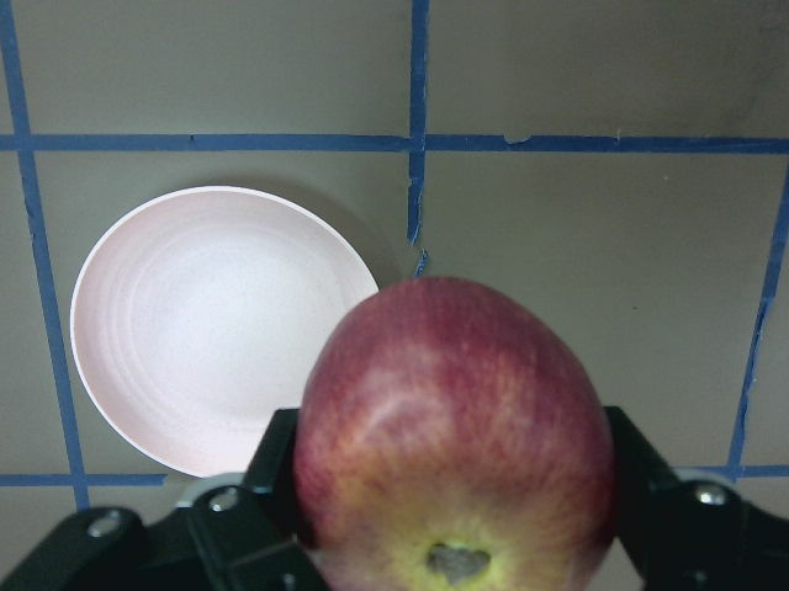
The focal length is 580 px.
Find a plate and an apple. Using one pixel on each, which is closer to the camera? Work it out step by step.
Plate: at (210, 301), depth: about 37.6 cm
Apple: at (453, 452), depth: about 10.4 cm
Depths: 10.4 < 37.6
Closer: apple
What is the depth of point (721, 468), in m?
0.432
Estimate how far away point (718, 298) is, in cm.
39.3
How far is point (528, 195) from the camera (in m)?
0.369
